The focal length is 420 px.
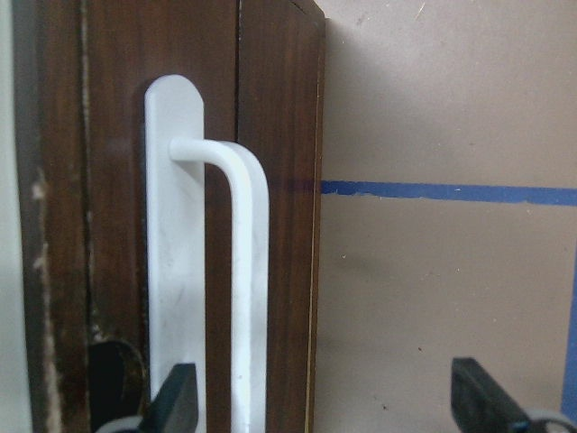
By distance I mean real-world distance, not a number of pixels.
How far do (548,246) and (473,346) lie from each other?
2.98 inches

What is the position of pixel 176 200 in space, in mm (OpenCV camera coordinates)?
(-38, -6, 140)

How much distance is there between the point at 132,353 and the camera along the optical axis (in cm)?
13.5

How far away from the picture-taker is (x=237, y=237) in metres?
0.131

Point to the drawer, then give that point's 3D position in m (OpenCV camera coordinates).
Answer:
(271,136), at (-0.009, -0.042, 0.216)

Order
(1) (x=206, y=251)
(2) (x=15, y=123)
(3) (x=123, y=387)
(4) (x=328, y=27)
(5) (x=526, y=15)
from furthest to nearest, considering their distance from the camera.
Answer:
(4) (x=328, y=27), (5) (x=526, y=15), (1) (x=206, y=251), (3) (x=123, y=387), (2) (x=15, y=123)

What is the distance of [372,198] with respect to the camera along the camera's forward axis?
0.916 ft

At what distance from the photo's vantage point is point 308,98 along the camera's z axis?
25.9cm

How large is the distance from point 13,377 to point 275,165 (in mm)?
149

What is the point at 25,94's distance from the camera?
3.85 inches

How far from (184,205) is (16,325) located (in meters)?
0.060

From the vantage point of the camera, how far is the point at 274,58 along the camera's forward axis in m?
0.212

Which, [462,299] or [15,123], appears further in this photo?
[462,299]

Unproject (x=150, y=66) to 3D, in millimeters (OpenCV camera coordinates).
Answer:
(-44, -48, 131)

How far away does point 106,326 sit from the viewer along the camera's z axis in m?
0.124

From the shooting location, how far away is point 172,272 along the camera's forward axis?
14.2 cm

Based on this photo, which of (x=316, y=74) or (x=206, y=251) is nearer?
(x=206, y=251)

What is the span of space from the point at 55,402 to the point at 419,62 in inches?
9.93
